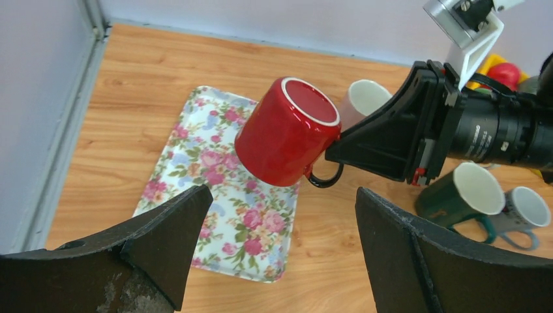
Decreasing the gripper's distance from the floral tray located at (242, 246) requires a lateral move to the left.
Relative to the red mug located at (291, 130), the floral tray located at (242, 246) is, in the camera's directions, 2.5 in left, 5.8 in down and 5.5 in forward.
